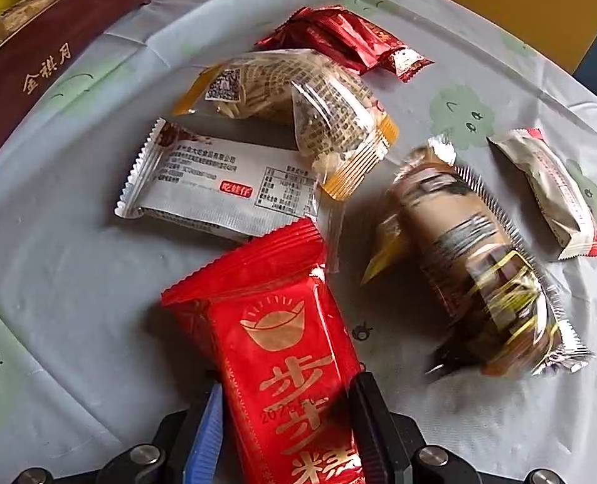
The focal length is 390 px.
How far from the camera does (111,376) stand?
120mm

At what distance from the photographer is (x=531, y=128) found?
22.3cm

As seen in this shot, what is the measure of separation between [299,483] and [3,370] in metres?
0.120

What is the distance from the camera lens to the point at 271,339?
11.5 cm

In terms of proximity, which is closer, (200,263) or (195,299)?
(195,299)

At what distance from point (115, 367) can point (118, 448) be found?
2.9 centimetres

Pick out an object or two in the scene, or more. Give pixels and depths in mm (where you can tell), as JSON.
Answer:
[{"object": "table", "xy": [39, 295], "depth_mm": 130}, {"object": "red snack pack", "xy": [284, 395], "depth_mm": 109}, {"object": "white pack", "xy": [221, 185], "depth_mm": 149}, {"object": "brown bar", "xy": [472, 276], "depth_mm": 121}, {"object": "small grey-white pack", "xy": [550, 191], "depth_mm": 177}, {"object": "clear-wrapped cake", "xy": [296, 107]}]

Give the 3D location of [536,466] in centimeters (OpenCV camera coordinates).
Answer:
(10.3, 9.2, 12.0)

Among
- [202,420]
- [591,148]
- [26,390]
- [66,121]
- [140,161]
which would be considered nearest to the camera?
[202,420]

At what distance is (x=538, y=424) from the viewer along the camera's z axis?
130mm

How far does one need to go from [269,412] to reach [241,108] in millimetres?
116

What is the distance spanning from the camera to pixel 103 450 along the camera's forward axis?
0.349ft

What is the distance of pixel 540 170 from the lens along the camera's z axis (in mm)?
184

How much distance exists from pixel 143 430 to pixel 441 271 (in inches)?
4.64

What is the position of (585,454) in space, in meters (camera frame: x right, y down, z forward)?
(0.138, 0.095, 0.123)

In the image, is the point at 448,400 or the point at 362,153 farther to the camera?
the point at 362,153

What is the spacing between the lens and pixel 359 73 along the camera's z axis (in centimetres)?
19.3

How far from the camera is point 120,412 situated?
0.114 meters
